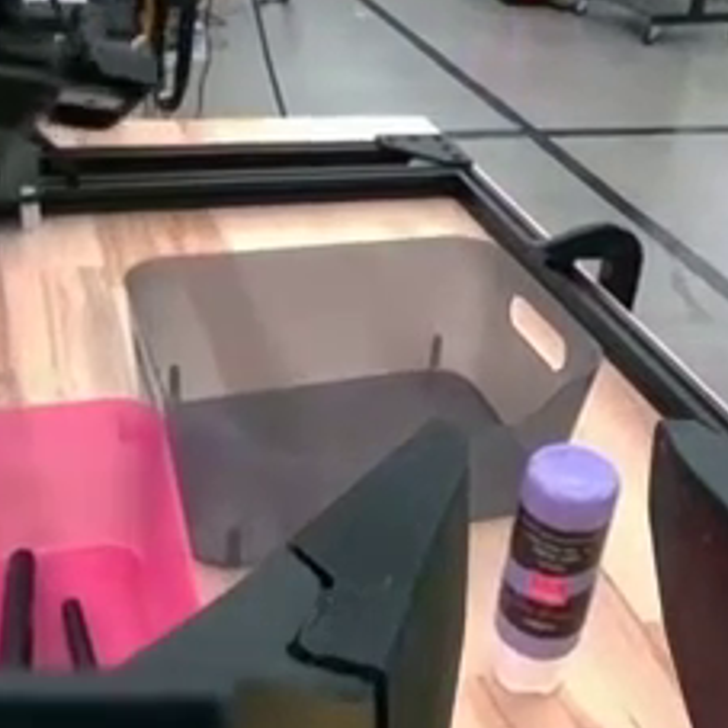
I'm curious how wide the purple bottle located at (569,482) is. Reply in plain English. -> To grasp the purple bottle located at (569,482), the gripper must open about 0.031 m.
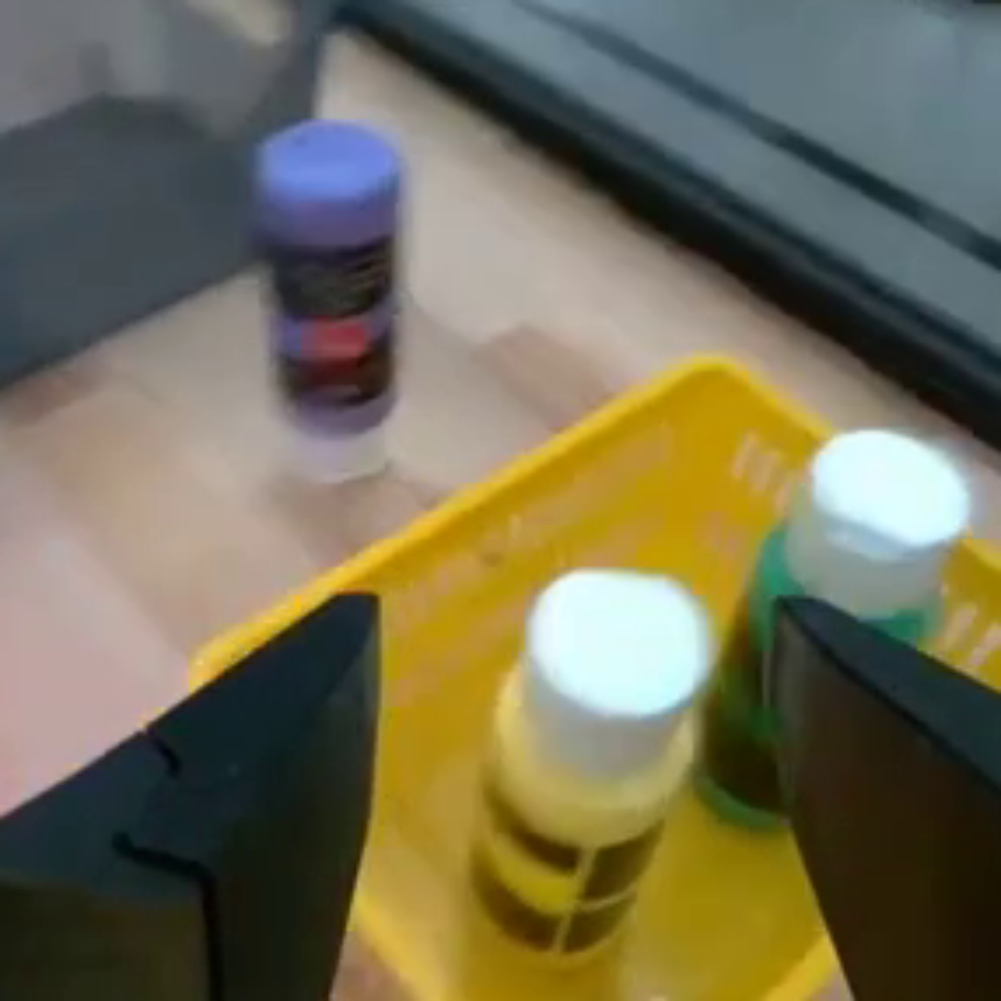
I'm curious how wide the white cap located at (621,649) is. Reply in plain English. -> To grasp the white cap located at (621,649), the gripper must open about 0.026 m.
